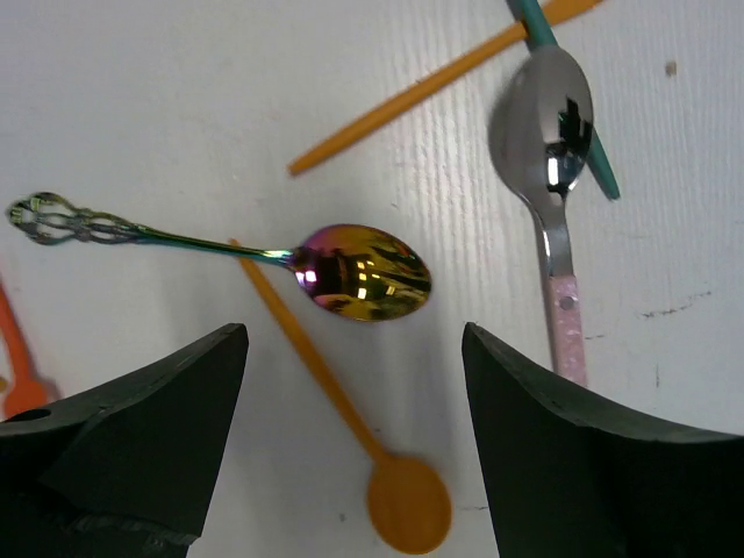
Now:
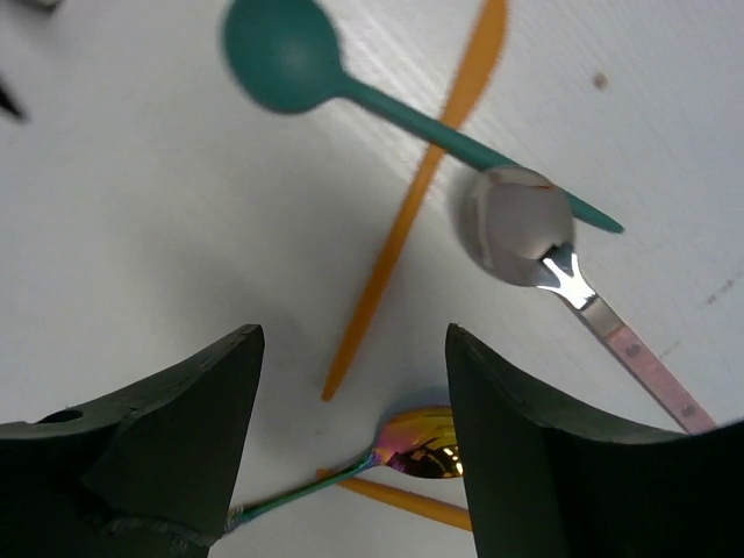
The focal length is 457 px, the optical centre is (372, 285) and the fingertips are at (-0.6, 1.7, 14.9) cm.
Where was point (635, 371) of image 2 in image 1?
[555, 324]
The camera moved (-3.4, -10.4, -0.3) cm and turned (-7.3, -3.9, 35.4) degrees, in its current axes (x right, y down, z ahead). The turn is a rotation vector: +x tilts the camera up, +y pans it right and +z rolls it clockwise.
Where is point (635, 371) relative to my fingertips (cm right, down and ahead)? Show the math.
In image 1: (555, 324)
Lens distortion: small
Without the rotation = (555, 324) rotated by (7.3, 3.9, -35.4) degrees = (563, 142)
Parallax in y = 142 - 371 = -229 px
Pixels from centre = 142 - 285 = -143 px
Depth = (focal length * move down - pixels from centre * move ahead) / parallax = (457 * (-10.4) - (-143) * (-0.3)) / (-229) = (-4752.8 - 42.9) / (-229) = -4795.7 / (-229) = 20.9 cm
Right of the camera: about 12.2 cm
Down from the camera: about 4.0 cm
From the fingertips = (right, down, depth) - fingertips = (12.2, 4.0, 20.9) - (-0.6, 1.7, 14.9) = (12.8, 2.3, 6.0) cm
If I closed now, would that point be between the fingertips? no
